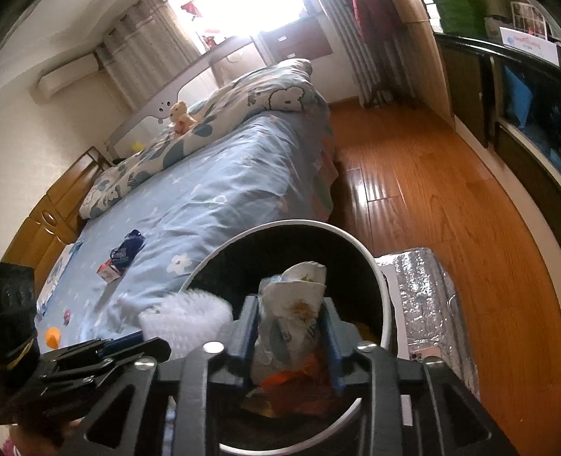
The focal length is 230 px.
I want the one farther from the camera, pixel (169, 140) or pixel (106, 111).
[1] pixel (169, 140)
[2] pixel (106, 111)

2

By how much does the camera's distance to pixel (335, 44) exceed its distance to pixel (158, 201)?
[1] 0.5 m
[2] 0.3 m
[3] 0.8 m

3

how far is it pixel (124, 172) to pixel (169, 140)
[1] 0.6 m
[2] 0.3 m
[3] 1.0 m

1

